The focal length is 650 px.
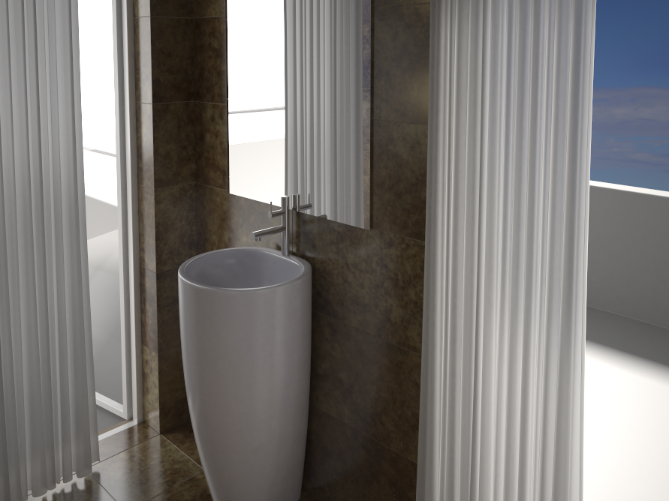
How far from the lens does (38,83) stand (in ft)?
7.22

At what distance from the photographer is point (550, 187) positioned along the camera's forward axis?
1641 mm

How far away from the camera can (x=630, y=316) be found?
14.1 ft

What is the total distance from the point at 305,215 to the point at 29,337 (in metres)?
1.08

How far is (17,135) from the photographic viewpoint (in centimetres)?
222

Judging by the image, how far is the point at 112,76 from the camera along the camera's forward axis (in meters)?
2.70

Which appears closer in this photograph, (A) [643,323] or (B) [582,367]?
(B) [582,367]

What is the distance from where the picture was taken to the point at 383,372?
2255 millimetres

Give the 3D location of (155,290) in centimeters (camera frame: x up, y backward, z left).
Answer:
(-16, -283, 75)

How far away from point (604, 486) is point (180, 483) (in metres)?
1.63

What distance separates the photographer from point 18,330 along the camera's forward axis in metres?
2.40

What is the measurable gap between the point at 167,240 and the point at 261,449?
0.96 metres

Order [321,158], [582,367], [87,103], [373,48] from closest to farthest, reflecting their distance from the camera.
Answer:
[582,367] → [373,48] → [321,158] → [87,103]

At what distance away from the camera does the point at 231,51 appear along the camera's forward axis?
2.46 meters

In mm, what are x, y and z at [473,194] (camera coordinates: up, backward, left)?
(153, -1800, -381)

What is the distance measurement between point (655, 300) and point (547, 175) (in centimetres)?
292

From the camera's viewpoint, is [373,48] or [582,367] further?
[373,48]

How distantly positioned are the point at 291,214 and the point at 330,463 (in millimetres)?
894

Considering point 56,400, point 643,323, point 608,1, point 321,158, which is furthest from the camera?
point 608,1

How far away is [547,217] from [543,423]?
1.74 feet

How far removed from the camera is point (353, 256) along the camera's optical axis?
2.24 m

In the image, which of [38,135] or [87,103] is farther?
[87,103]

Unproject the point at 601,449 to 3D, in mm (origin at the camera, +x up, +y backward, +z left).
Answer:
(-808, -3011, -1115)
